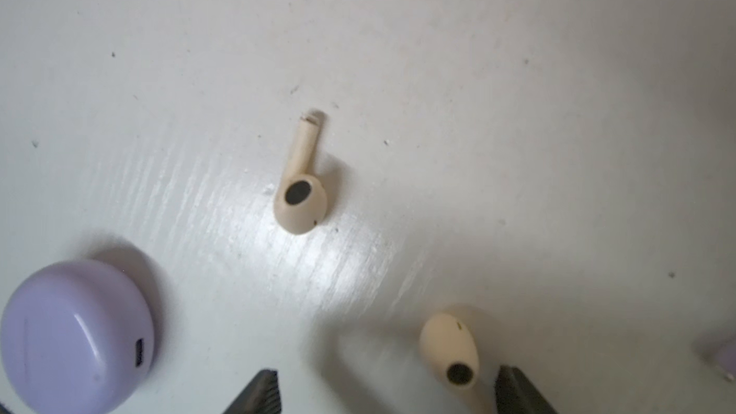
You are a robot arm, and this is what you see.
Relative to the jaws, the side-to-side position of the cream earbud at 449,351 is 17 mm right.
The TCP, moving up or down in the tool frame to center on the cream earbud at 449,351, needs to go 10 mm up.
